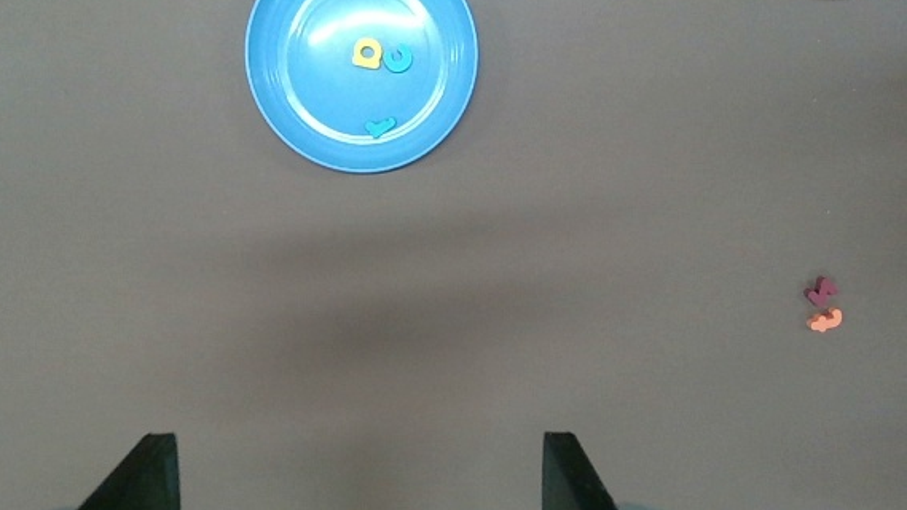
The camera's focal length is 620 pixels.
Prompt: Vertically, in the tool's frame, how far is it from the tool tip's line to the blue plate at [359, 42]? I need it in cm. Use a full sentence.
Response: The gripper's vertical error to the blue plate at [359, 42], expressed in its own frame, is 17.7 centimeters up.

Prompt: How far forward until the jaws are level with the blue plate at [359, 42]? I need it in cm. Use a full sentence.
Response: Moving straight along its axis, the tool tip reaches the level of the blue plate at [359, 42] after 38.8 centimeters.

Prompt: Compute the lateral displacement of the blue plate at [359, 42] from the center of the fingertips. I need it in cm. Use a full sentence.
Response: I need to move sideways to line up with the blue plate at [359, 42], and the move is 2.7 centimeters left.

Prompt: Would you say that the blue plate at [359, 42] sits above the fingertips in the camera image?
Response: Yes.

